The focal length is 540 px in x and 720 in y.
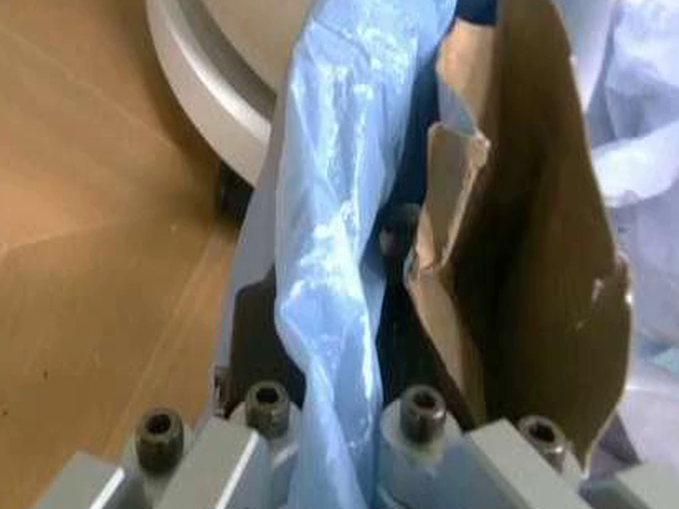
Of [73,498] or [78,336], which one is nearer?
[73,498]

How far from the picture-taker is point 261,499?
8.5 centimetres

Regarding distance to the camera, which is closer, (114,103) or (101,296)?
(101,296)

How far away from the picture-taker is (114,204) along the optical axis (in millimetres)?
447

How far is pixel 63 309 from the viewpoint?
0.402m

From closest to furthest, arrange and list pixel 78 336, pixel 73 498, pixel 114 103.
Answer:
1. pixel 73 498
2. pixel 78 336
3. pixel 114 103

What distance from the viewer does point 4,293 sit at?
391 millimetres

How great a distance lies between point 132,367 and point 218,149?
0.147 meters

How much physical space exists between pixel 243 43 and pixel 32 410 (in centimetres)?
25.4

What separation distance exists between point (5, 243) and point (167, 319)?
0.459 feet

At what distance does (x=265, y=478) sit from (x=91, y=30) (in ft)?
1.677

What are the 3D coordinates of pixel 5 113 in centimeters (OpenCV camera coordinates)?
(-29.7, -9.5, 44.3)

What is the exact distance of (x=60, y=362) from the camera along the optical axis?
15.27 inches

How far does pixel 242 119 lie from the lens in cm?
39.6

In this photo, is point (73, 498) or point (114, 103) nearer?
point (73, 498)

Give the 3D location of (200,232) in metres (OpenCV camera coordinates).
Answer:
(-0.124, -0.015, 0.465)

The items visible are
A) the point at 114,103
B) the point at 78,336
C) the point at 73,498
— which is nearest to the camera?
the point at 73,498

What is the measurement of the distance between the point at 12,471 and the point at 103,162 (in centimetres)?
20.8

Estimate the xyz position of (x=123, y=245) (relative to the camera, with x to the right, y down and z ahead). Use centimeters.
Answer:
(-18.5, -0.6, 43.7)

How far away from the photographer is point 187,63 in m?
0.404

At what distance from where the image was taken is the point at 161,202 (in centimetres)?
46.2

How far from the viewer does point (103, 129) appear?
46.7 centimetres
